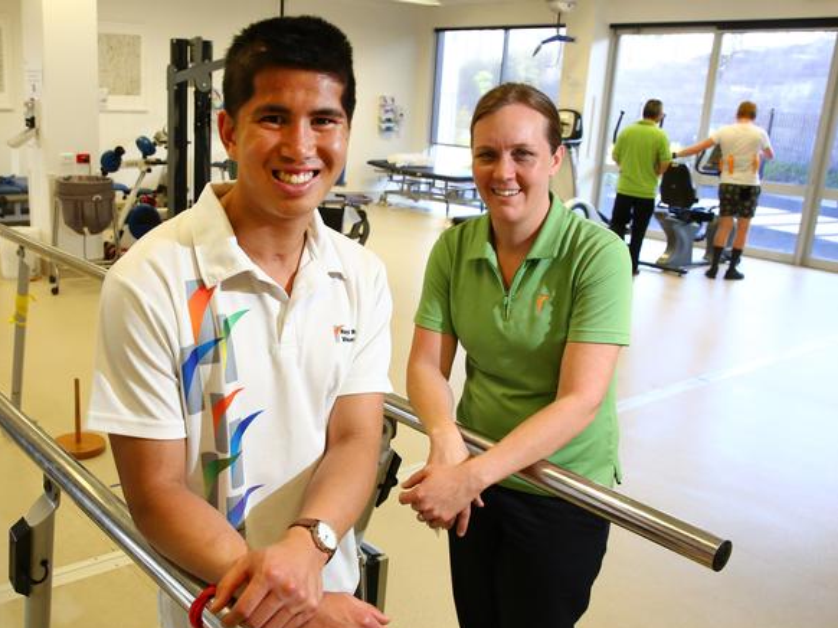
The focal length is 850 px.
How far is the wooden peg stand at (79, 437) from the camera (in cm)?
369.7
